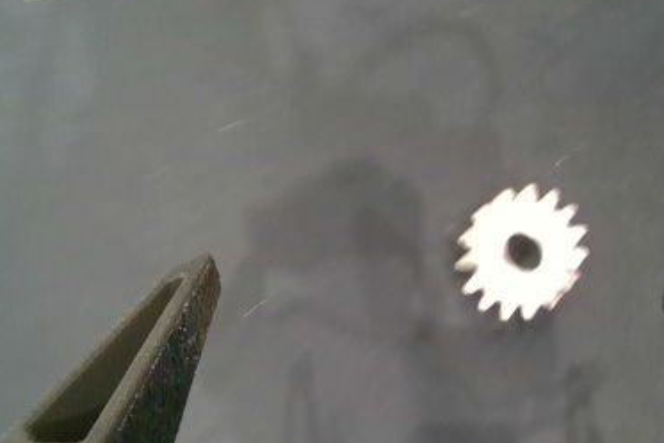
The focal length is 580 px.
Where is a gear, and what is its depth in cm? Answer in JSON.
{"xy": [522, 239], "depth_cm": 20.0}
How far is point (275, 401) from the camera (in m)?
0.217
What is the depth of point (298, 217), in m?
0.207
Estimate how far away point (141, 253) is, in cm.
20.2
